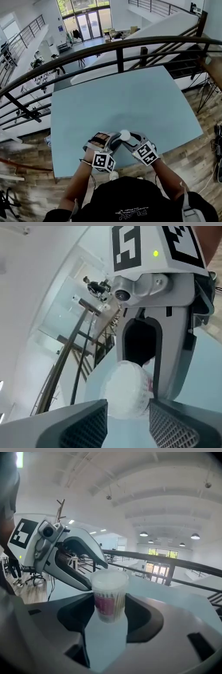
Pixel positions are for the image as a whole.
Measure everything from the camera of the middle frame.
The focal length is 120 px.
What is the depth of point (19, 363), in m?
3.691
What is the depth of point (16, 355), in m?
3.495
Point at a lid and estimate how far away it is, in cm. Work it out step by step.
Pixel: (128, 388)
Endpoints: (117, 419), (137, 364)
Apparent size = sqrt((137 - 117)^2 + (419 - 364)^2) = 59 px
Actual size ≈ 5.4 cm
Depth = focal length * actual size / apparent size = 120 * 5.4 / 59 = 11.0 cm
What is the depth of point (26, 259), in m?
2.233
